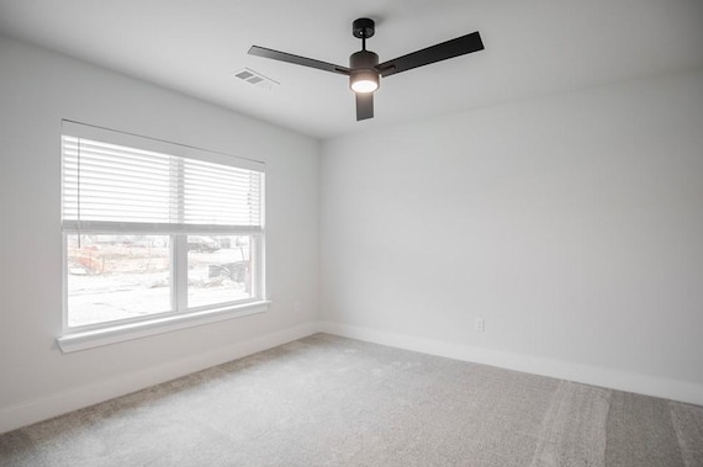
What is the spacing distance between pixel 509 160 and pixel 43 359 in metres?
4.03

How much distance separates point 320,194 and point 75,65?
9.27 feet

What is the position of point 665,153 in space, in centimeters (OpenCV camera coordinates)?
(240, -61, 299)

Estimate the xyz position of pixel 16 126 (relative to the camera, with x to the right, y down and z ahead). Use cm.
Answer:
(-214, -68, 236)

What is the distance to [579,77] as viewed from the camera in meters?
3.04

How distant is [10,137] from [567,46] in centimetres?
365

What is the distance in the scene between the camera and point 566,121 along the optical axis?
132 inches

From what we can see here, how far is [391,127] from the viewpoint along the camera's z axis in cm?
431

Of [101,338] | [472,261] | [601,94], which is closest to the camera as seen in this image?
[101,338]

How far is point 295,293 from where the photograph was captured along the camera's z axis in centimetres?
451

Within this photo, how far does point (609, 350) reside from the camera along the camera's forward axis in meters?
3.15

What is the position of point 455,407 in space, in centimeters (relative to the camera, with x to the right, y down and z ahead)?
(75, 126, 273)

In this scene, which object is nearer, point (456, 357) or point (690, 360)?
point (690, 360)

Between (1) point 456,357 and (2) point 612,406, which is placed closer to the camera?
(2) point 612,406

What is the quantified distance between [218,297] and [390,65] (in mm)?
2686

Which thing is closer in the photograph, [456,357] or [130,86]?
[130,86]

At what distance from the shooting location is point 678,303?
2.92m

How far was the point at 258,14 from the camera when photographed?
7.10 ft

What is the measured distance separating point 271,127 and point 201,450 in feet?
10.5

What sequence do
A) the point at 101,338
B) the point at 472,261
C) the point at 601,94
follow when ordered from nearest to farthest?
the point at 101,338, the point at 601,94, the point at 472,261

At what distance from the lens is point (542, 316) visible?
135 inches

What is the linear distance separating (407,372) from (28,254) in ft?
9.91

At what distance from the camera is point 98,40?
2.39m
